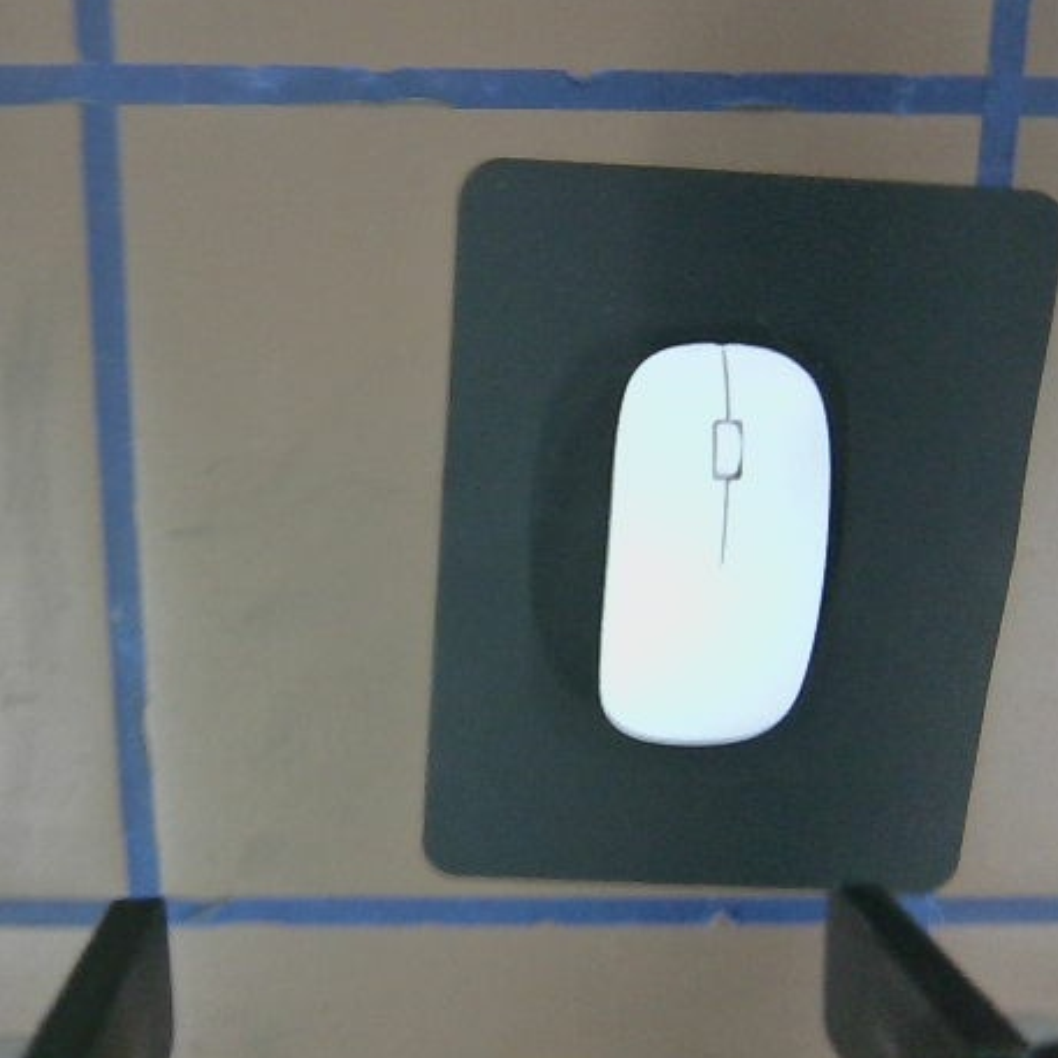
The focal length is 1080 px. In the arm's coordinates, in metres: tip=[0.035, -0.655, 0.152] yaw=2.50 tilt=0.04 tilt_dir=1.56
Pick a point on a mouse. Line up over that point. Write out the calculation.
Mouse: pixel (718, 513)
Spot straight below the gripper: (444, 658)
Gap right in the picture ≈ 0.072 m
Gap up in the picture ≈ 0.044 m
Picture right, in the arm's axes = (cos(yaw), sin(yaw)) = (cos(2.50), sin(2.50)) = (-0.801, 0.598)
Picture up, in the arm's axes = (-sin(yaw), cos(yaw)) = (-0.598, -0.801)
Move = gap right × picture right + gap up × picture up = 0.072 × (-0.801, 0.598) + 0.044 × (-0.598, -0.801) = (-0.084, 0.008) m
Target = tip + move = (0.035, -0.655) + (-0.084, 0.008) = (-0.049, -0.647) m
Length of the move = √((-0.084)² + 0.008²) = 0.084 m
Already lined up (within 0.02 m)? 0.084 ≥ 0.02, so no
